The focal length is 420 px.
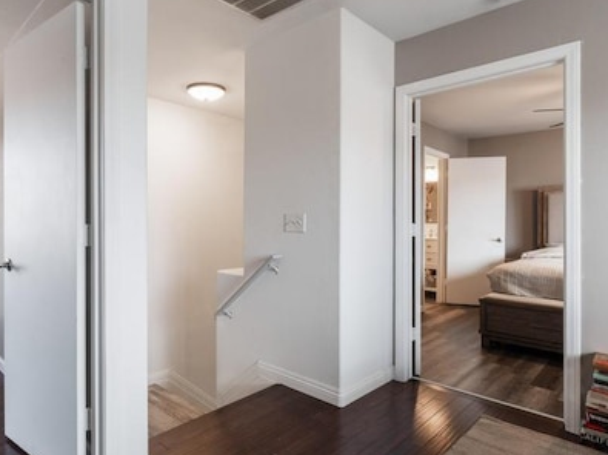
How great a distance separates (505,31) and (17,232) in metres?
2.97

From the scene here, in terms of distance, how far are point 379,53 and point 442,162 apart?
151 inches

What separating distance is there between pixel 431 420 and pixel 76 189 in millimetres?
2256

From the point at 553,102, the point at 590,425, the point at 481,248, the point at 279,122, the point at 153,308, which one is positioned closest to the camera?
the point at 590,425

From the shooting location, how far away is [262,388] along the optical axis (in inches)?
118

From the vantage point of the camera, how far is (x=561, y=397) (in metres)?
2.99

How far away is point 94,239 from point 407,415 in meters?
2.01

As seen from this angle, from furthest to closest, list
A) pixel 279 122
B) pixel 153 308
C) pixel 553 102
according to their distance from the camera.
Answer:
pixel 553 102 > pixel 153 308 > pixel 279 122

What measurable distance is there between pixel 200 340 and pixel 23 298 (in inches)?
108

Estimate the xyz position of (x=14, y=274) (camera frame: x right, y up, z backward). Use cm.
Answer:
(-148, -24, -199)

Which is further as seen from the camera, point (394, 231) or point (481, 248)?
point (481, 248)

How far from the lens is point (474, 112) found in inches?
209

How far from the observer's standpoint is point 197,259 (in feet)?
15.3

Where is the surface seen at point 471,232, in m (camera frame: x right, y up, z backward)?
(2.28, -0.07, -6.19)

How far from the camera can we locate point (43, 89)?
1.80m

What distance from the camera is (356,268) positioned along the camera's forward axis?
8.93 ft

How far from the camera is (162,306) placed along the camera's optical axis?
14.2ft

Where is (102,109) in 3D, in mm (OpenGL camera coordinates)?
(-799, 465, -1568)

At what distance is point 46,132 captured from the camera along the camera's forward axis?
69.9 inches

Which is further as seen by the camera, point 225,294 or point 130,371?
point 225,294

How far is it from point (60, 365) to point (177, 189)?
2.94 m

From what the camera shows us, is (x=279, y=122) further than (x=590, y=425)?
Yes

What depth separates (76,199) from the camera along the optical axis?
1.60 m
